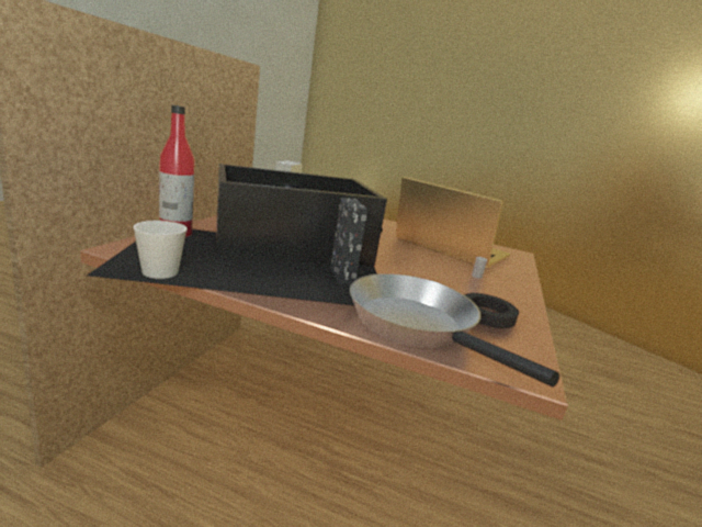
The camera depth at the pan located at x=431, y=314 is 32.2 in.
Of pixel x=257, y=427 and the cup located at x=159, y=247, the lower depth value goes to the cup located at x=159, y=247.
In camera coordinates, the box located at x=348, y=240 has a depth of 34.3 in.
Given pixel x=253, y=204 and pixel x=162, y=393, the farther one from the lens is pixel x=162, y=393.
